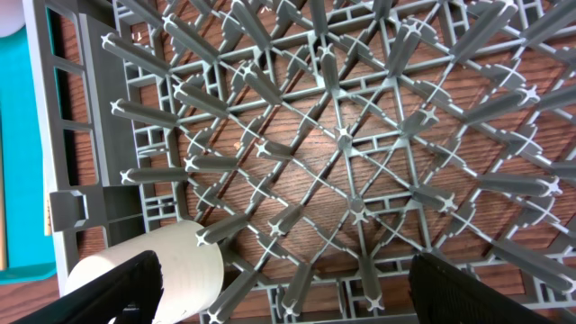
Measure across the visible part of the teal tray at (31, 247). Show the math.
True size ≈ 26.7 cm
Edges: (27, 49), (27, 280)
Size in pixels = 280 − 49 = 231 px
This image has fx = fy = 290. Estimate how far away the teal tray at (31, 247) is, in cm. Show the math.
Distance = focal length × true size ÷ size in pixels = 290 × 26.7 ÷ 231 = 33.5 cm
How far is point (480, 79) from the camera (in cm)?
24.8
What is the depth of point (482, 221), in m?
0.247
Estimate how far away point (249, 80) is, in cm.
20.1
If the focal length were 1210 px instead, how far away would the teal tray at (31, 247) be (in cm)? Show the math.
Distance = focal length × true size ÷ size in pixels = 1210 × 26.7 ÷ 231 = 139.9 cm
